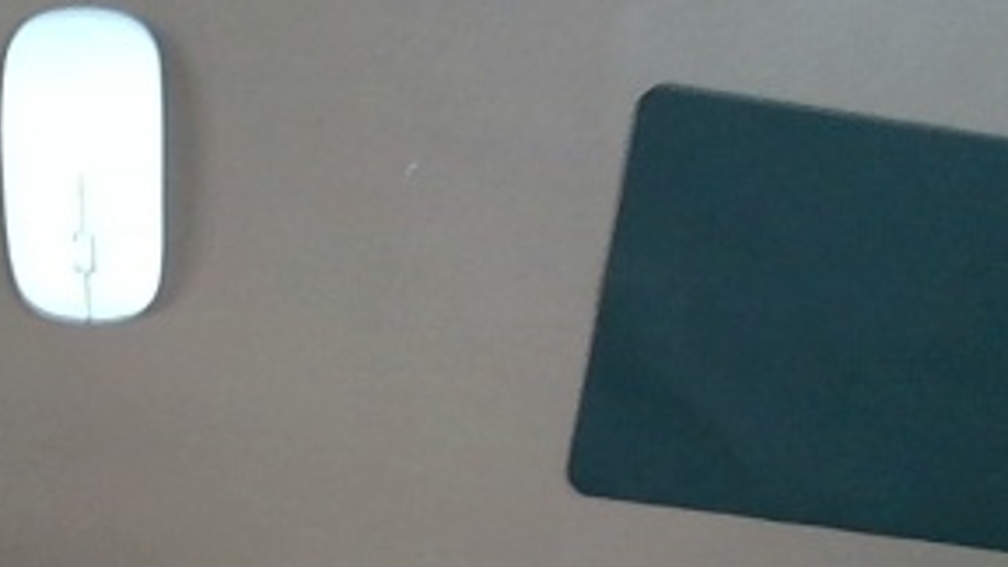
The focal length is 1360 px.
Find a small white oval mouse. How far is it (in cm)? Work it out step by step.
Position in the image: (85, 106)
Endpoints: (82, 8), (82, 320)
Size in the image = 320 - 8 = 312 px
Physical size ≈ 11.4 cm
Depth = focal length * physical size / size in the image = 1360 * 11.4 / 312 = 49.7 cm
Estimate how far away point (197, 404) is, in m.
0.54
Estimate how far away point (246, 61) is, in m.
0.50
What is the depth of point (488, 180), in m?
0.52
